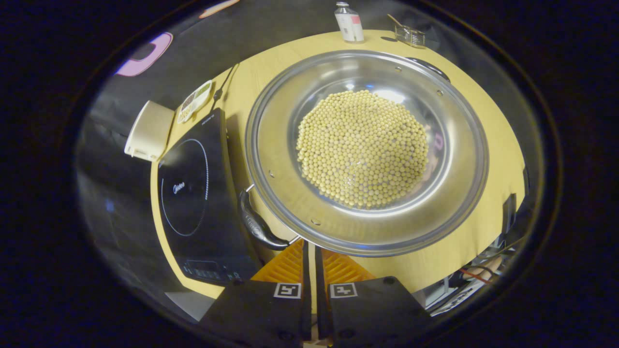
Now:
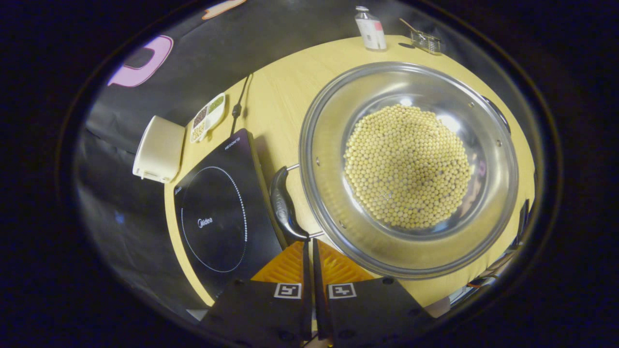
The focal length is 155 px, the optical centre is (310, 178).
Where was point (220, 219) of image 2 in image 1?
[190, 183]
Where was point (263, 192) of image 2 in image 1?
[224, 157]
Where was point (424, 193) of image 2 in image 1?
moved
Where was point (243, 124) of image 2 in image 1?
[222, 106]
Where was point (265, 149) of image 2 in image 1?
[235, 126]
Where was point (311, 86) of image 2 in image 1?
hidden
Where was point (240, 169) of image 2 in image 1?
[210, 140]
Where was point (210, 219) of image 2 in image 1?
[183, 184]
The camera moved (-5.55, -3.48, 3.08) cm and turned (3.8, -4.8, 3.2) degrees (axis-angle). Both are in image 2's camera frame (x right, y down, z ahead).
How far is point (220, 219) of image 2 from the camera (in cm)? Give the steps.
In image 1: (190, 183)
Lens distortion: too large to triangulate
Depth by eye ≈ 20.0 cm
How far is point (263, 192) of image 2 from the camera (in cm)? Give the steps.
In image 1: (224, 157)
Lens distortion: too large to triangulate
Depth by eye ≈ 19.2 cm
